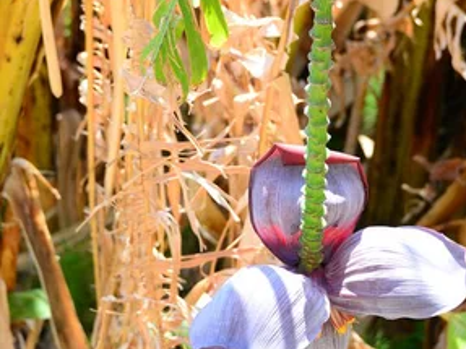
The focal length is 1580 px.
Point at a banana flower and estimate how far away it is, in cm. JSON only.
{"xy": [330, 291], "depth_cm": 154.9}
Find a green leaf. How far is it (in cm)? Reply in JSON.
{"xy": [187, 26], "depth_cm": 177.8}
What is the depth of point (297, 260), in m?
1.61
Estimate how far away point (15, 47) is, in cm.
230.6
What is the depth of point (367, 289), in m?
1.53
